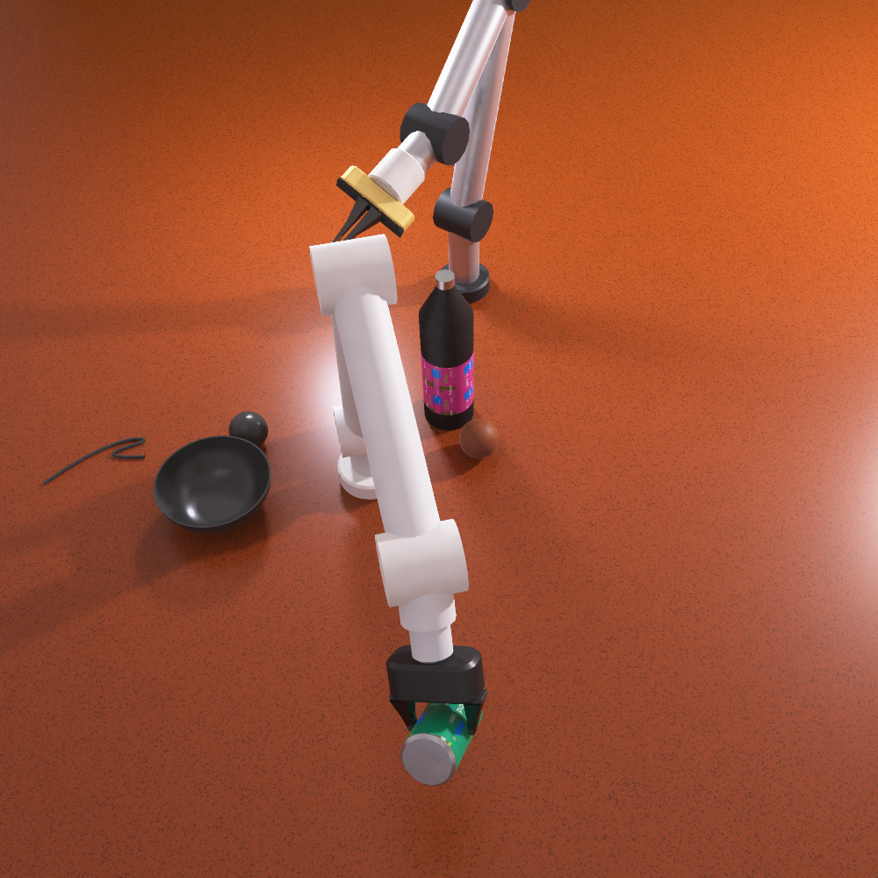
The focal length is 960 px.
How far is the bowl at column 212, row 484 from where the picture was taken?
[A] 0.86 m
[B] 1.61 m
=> [B] 1.61 m
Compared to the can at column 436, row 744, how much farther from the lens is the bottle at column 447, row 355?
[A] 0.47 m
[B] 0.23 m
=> [A] 0.47 m
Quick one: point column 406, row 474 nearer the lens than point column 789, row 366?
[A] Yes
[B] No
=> [A] Yes
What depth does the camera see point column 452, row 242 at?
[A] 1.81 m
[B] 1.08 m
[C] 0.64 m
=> [A] 1.81 m
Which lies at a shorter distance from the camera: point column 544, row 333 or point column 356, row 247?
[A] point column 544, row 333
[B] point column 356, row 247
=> [B] point column 356, row 247
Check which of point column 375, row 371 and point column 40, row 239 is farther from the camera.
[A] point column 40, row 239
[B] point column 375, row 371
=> [A] point column 40, row 239
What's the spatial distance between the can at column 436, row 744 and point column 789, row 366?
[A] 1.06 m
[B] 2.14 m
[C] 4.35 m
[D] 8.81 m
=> [A] 1.06 m
